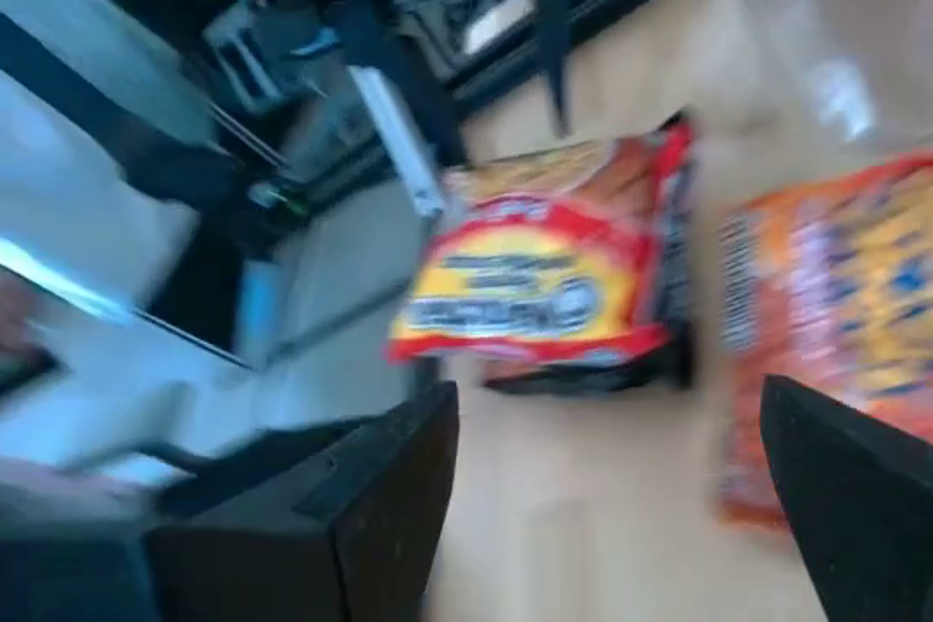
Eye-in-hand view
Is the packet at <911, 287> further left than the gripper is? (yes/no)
no

